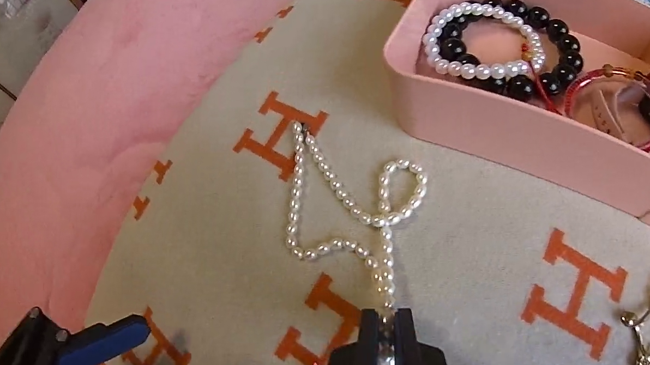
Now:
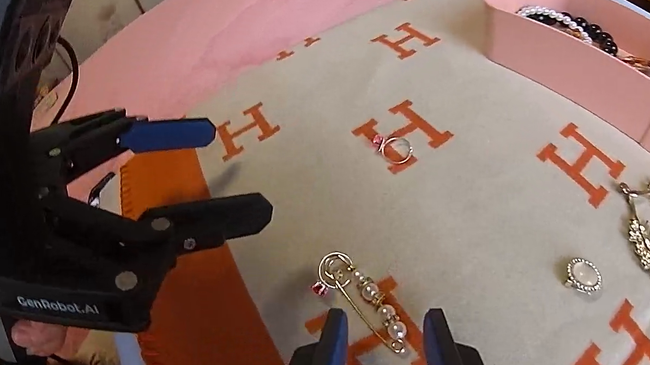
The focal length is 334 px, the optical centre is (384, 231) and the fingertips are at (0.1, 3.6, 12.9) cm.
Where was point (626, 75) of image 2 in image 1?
[627, 159]
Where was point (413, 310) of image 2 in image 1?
out of view
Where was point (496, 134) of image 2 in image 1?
[462, 303]
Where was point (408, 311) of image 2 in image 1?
out of view
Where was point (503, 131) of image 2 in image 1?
[469, 292]
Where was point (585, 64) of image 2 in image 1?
[563, 142]
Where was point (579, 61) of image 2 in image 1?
[551, 137]
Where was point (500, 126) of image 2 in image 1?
[464, 284]
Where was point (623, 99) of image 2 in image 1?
[621, 179]
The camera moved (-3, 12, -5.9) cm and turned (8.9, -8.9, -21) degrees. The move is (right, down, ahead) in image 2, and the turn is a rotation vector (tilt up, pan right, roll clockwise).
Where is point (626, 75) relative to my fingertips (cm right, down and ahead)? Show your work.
In image 1: (627, 159)
Lens distortion: too large to triangulate
Depth by eye: about 14.3 cm
Right of the camera: about 14.3 cm
Down from the camera: about -9.3 cm
Offset = (right, down, depth) - fingertips = (14.3, -9.3, 14.3) - (0.1, 3.6, 12.9) = (14.2, -12.9, 1.4) cm
Would the fingertips close on that exact spot? no
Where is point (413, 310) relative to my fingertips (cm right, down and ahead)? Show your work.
In image 1: out of view, so can't triangulate
Depth by eye: about 14.1 cm
Right of the camera = (x - centre x) * depth / focal length = (413 - 384) * 14.1 / 334 = 1.2 cm
Down from the camera = (y - centre y) * depth / focal length = (310 - 231) * 14.1 / 334 = 3.3 cm
Offset = (right, down, depth) - fingertips = (1.2, 3.3, 14.1) - (0.1, 3.6, 12.9) = (1.1, -0.3, 1.2) cm
Would the fingertips close on that exact spot? maybe
